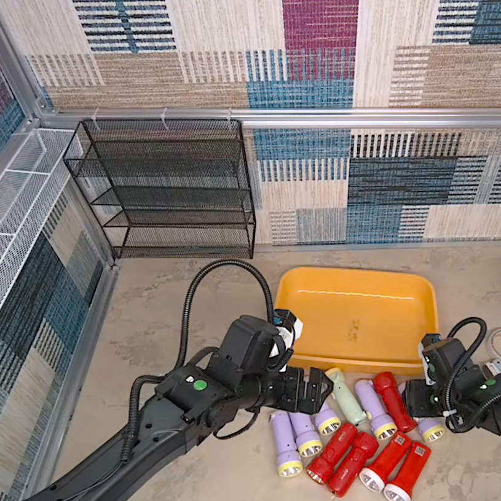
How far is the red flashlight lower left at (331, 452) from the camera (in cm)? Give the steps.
Real size ≈ 12.3 cm
Endpoints: (313, 480), (349, 424)
Size in pixels = √((349 − 313)² + (480 − 424)²) = 67 px
Focal length ≈ 470 px
Distance from the camera = focal length × real size ÷ size in pixels = 470 × 12.3 ÷ 67 = 86.3 cm
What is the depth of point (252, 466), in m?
0.867
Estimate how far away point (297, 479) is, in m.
0.853
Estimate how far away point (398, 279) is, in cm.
106.0
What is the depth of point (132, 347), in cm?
104.8
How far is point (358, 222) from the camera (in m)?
1.219
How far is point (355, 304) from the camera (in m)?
1.129
